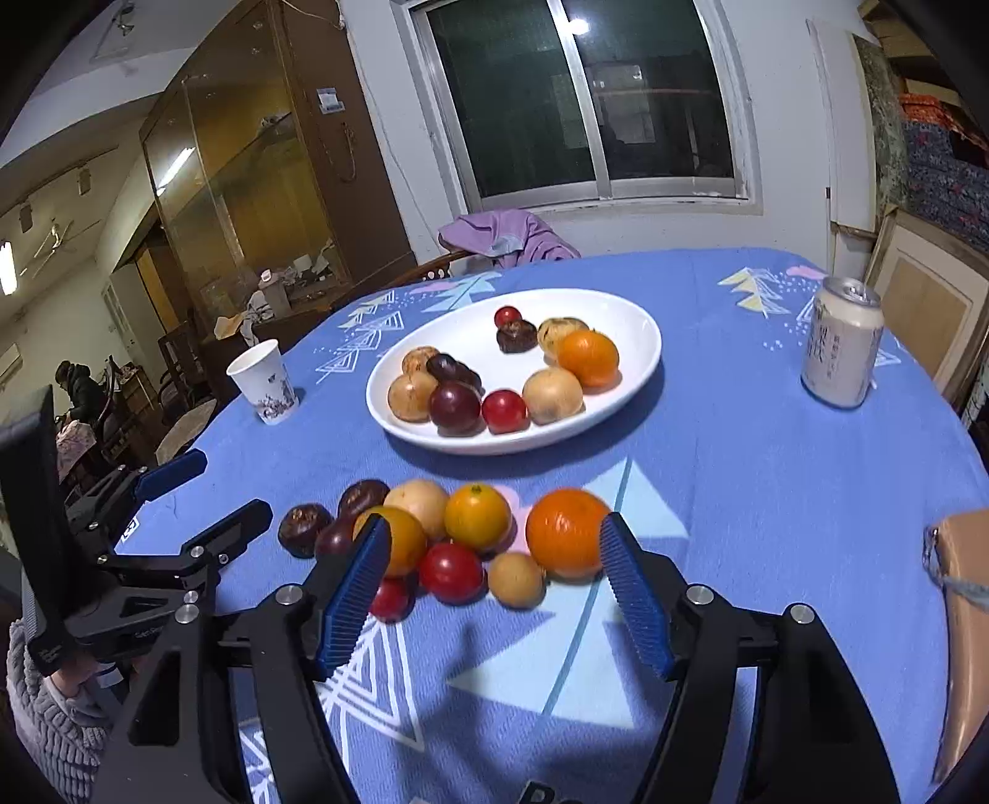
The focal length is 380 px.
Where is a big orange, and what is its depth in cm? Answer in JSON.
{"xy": [585, 353], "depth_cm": 26.6}
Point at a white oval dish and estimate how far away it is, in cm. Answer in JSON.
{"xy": [465, 333], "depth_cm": 41.2}
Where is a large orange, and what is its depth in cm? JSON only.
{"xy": [564, 520], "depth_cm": 16.9}
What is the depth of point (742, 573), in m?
0.153
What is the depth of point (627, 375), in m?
0.290
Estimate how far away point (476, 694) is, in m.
0.144
